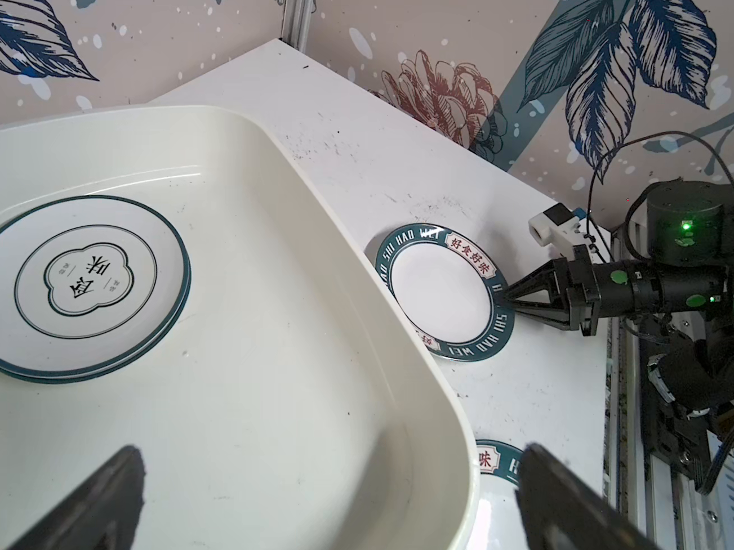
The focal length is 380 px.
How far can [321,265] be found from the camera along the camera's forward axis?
39.5 centimetres

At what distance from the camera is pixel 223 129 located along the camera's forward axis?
0.42 m

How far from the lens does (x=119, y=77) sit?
1.528ft

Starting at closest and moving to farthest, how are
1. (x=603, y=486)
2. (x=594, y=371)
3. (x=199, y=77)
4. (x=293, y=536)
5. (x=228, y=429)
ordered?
(x=293, y=536) → (x=228, y=429) → (x=603, y=486) → (x=594, y=371) → (x=199, y=77)

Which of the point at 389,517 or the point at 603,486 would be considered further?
the point at 603,486

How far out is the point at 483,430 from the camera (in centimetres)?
41.2

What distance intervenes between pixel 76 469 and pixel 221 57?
60.4 cm

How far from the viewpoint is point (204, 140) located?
0.43 m

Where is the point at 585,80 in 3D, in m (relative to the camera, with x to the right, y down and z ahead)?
(0.335, -0.286, 0.609)

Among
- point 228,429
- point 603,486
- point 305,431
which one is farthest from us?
point 603,486

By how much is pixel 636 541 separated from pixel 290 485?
0.973 ft

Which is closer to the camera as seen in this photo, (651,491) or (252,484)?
(252,484)

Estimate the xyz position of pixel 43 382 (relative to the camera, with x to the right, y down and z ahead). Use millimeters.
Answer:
(-256, 79, 282)

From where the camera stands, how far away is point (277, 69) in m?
0.65

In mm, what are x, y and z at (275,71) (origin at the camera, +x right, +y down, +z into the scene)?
(-166, -345, 650)

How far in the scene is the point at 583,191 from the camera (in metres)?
0.73

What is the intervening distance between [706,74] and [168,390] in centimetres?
75.9

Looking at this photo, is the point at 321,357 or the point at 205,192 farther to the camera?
the point at 205,192

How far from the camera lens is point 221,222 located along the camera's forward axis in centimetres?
43.2

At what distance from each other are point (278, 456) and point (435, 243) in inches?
12.83

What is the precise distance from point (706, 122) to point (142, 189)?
0.78 metres

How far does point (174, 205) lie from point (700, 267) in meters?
0.56

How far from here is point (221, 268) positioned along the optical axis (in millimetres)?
402
